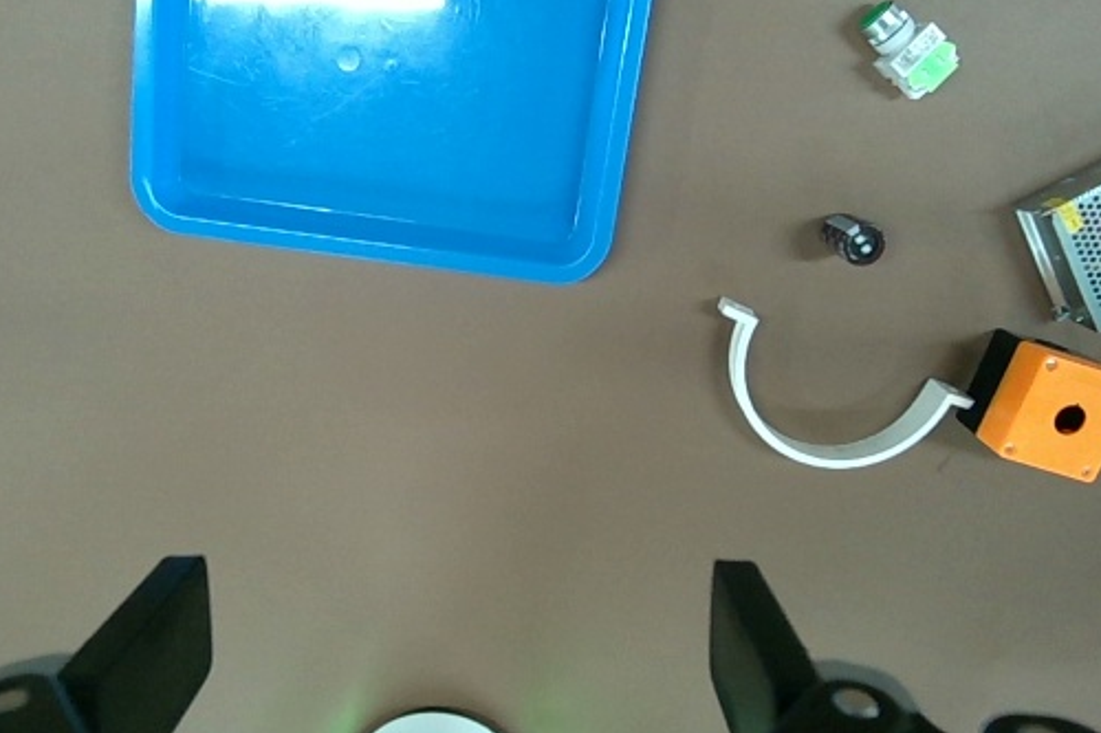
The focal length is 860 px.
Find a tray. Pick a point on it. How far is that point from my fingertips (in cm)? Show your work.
Where the fingertips would meet: pixel (460, 609), depth ≈ 16.4 cm
Tray: pixel (390, 36), depth ≈ 58.3 cm
Ahead = object depth - fingertip depth = 58.3 - 16.4 = 41.9 cm
Right of the fingertips ≈ -7.4 cm
Down from the fingertips ≈ -23.3 cm
Straight-line distance = sqrt(ahead^2 + right^2 + down^2) = sqrt(41.9^2 + (-7.4)^2 + (-23.3)^2) = 48.5 cm
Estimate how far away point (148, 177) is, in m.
0.58
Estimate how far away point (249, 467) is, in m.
0.66
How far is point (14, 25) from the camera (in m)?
0.58
